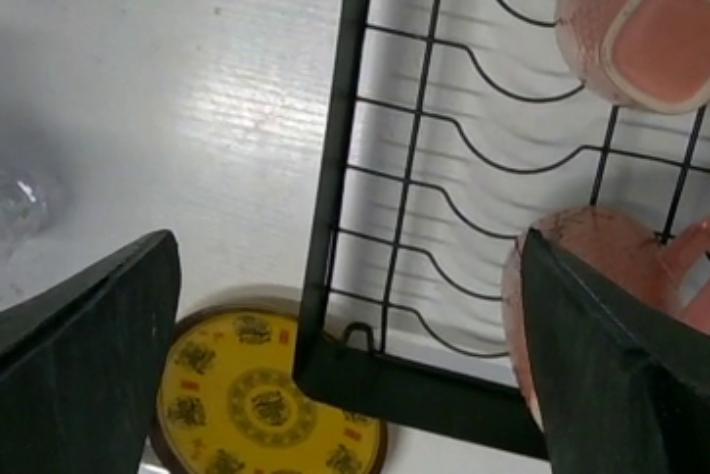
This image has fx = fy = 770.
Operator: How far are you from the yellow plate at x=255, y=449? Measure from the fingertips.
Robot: 36.6 cm
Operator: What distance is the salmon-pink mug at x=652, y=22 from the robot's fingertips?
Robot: 15.7 cm
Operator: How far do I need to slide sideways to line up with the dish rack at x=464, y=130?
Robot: Right: 4.9 cm
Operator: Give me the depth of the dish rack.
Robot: 37.7 cm
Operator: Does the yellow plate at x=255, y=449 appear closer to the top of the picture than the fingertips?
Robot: No
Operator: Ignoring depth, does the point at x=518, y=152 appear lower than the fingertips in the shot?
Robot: No
